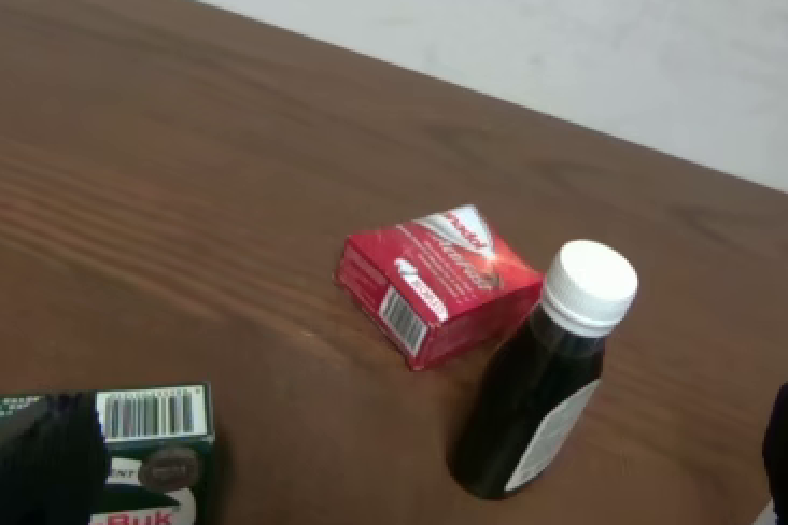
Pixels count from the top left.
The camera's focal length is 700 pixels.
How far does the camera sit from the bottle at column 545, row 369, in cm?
around 25.4 centimetres
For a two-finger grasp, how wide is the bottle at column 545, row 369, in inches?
around 1.5 inches
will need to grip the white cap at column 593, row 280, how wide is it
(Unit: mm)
around 30 millimetres
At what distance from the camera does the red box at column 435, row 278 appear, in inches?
around 13.2 inches
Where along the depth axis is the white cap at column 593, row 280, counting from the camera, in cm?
around 24.3 centimetres
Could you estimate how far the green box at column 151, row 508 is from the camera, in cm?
around 21.3 centimetres
